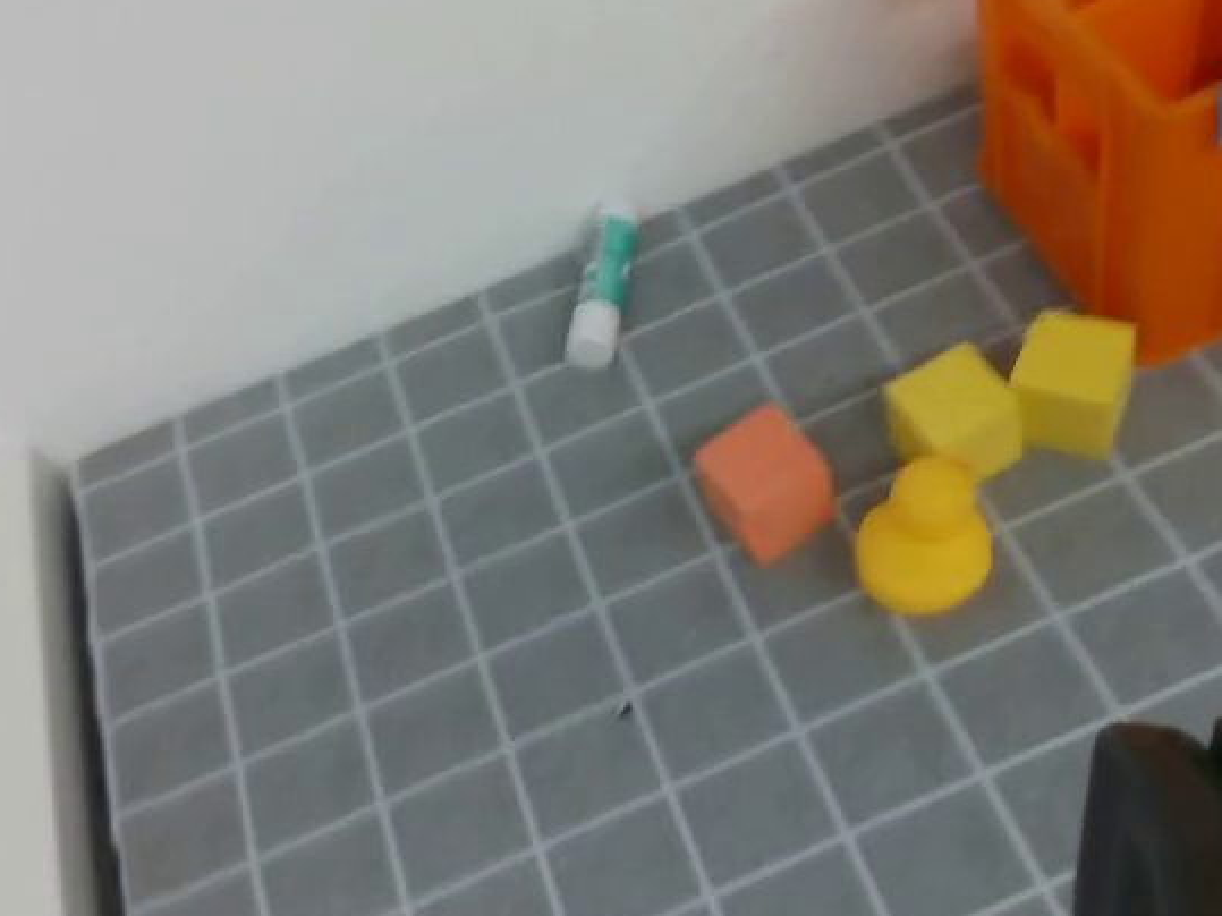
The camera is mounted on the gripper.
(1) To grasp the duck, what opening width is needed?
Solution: The width across the duck works out to 4.7 cm.
